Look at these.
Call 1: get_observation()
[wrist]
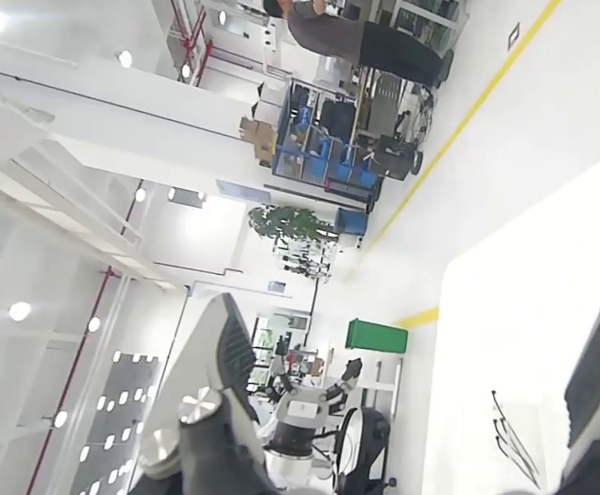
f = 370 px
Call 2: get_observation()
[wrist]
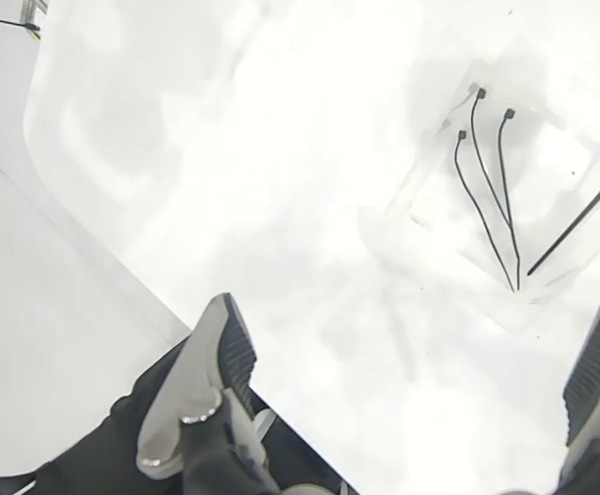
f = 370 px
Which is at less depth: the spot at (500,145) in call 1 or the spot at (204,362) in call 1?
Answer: the spot at (204,362) in call 1
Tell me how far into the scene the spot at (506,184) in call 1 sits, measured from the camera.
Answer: 1.82 m
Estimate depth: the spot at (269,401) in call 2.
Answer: 0.33 m
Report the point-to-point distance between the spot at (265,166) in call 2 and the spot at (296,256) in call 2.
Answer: 0.06 m
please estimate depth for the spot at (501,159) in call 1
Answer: 1.93 m
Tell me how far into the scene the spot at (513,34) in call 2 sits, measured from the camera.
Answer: 0.16 m
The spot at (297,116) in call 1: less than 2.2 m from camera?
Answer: no
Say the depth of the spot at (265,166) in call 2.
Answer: 0.26 m
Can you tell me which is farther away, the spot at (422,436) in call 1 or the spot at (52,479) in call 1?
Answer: the spot at (52,479) in call 1
